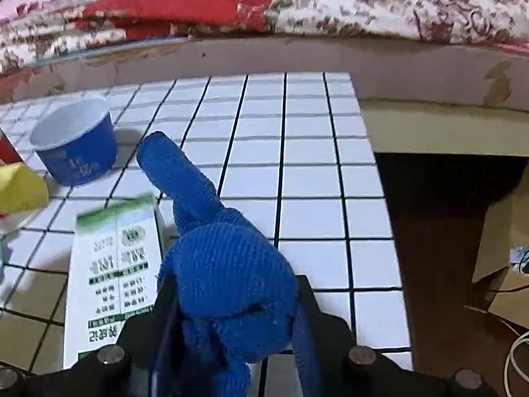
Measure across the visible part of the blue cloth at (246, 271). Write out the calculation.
True size ≈ 3.4 cm
Opposite edges: (176, 281), (289, 265)
Size in pixels = sqrt((289 - 176)^2 + (281 - 265)^2) = 114 px
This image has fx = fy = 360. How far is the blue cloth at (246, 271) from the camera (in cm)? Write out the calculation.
Distance = focal length * true size / size in pixels = 360 * 3.4 / 114 = 10.7 cm
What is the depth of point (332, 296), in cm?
19.0
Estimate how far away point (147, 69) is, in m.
0.485
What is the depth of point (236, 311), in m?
0.096
